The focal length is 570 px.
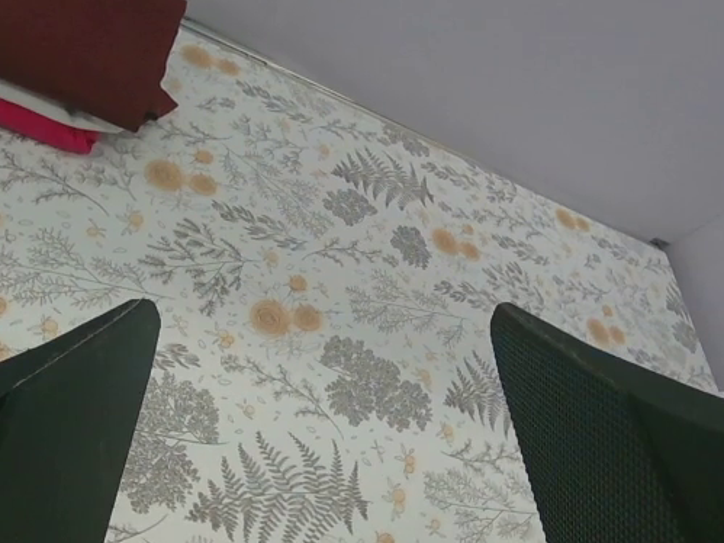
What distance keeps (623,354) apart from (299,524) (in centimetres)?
54.9

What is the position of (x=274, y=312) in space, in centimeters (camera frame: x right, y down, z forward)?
(-8.5, 4.0, 54.7)

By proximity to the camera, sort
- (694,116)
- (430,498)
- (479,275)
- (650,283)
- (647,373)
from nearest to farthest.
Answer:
(647,373)
(430,498)
(479,275)
(694,116)
(650,283)

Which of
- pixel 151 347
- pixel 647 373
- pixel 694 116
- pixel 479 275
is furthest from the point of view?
pixel 694 116

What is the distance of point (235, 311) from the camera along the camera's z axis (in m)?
0.526

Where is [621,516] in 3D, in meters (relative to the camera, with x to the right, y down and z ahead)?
(0.039, 0.037, 0.089)

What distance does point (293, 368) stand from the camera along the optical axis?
528 mm

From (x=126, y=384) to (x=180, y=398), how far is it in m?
0.351

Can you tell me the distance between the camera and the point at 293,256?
1.954ft

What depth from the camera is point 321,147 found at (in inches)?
27.88

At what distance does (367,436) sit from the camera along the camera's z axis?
0.533 meters

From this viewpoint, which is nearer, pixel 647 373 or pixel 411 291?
pixel 647 373

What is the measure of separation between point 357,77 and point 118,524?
0.625 m

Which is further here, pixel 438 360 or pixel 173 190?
pixel 438 360

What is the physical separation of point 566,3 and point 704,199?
477mm

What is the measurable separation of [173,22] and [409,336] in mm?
426

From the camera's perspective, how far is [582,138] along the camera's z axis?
2.889 feet

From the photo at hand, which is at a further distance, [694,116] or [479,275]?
[694,116]

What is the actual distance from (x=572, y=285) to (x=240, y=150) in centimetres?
51.0

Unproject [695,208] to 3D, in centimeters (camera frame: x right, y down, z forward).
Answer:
(57.3, -10.9, 100.6)

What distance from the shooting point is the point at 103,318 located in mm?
126

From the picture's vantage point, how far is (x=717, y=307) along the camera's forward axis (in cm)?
97.3

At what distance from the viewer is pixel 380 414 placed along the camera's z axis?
55.3 centimetres
